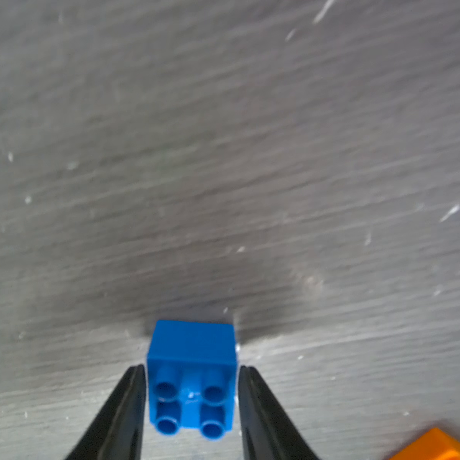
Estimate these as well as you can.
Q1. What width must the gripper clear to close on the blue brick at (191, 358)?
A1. 1.2 in

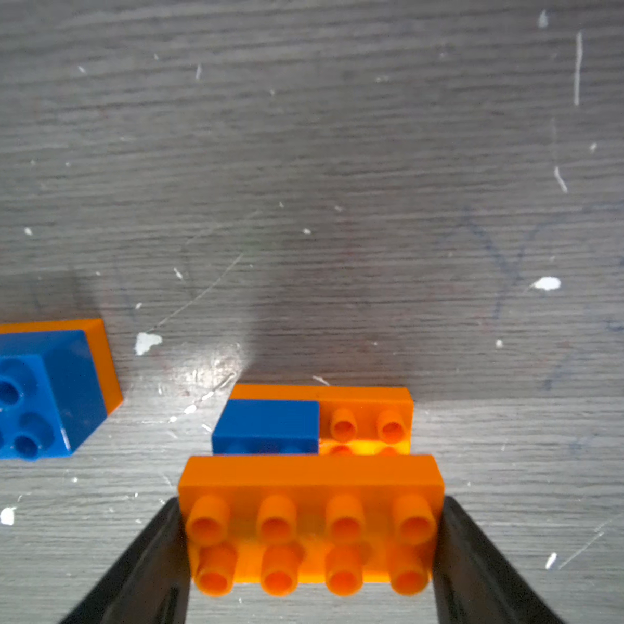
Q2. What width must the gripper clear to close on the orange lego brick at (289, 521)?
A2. 1.2 in

